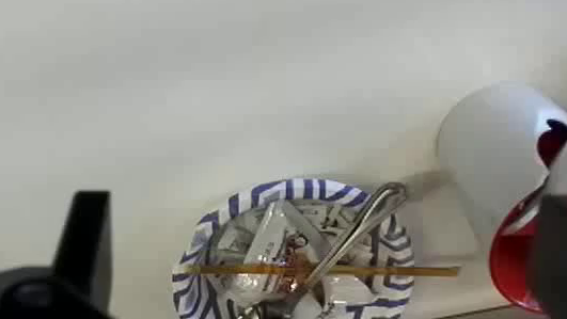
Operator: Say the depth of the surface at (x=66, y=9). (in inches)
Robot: It's roughly 16.3 in from the lens.
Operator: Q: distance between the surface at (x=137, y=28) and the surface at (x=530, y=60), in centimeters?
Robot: approx 22.6 cm
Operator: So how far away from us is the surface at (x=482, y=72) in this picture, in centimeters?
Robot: Looks like 47.2 cm.
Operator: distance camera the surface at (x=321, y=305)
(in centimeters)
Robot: About 51.2 cm from the camera.
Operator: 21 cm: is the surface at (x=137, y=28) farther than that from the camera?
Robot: Yes.
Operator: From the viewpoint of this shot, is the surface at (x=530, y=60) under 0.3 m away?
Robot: No.
